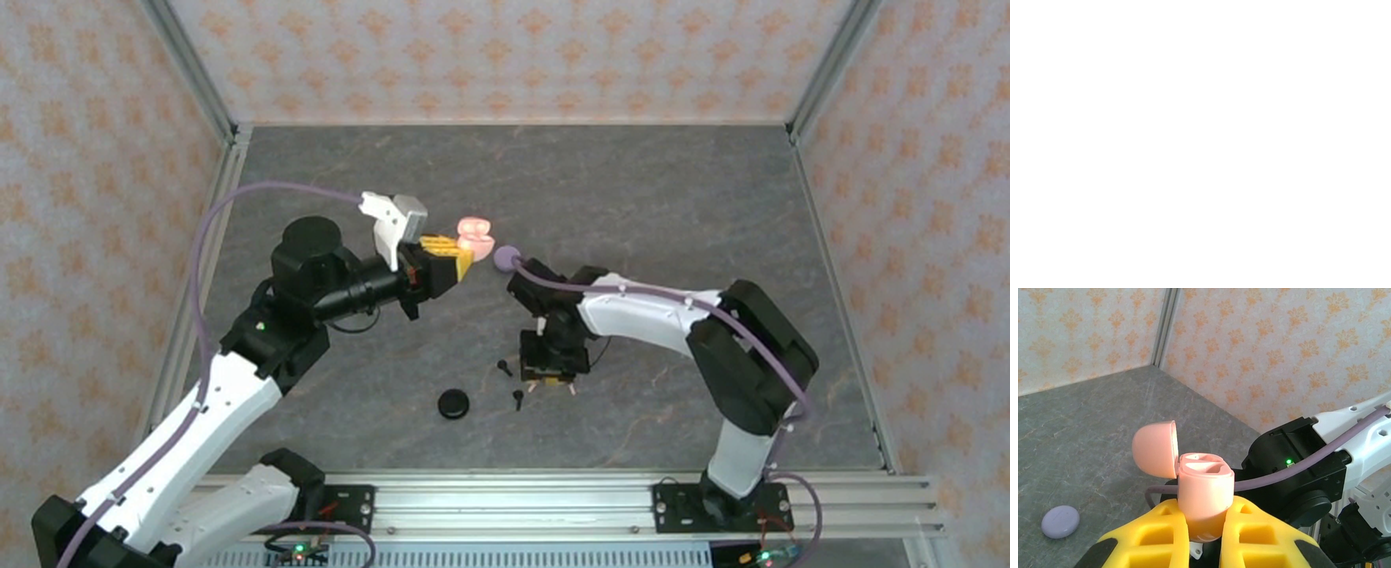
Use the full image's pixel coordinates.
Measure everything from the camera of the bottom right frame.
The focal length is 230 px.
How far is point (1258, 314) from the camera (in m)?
0.67
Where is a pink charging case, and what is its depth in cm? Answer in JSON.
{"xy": [1203, 483], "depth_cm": 7.5}
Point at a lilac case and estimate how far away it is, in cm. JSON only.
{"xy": [1060, 522], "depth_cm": 33.9}
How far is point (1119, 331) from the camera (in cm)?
70.5
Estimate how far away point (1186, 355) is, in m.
0.85
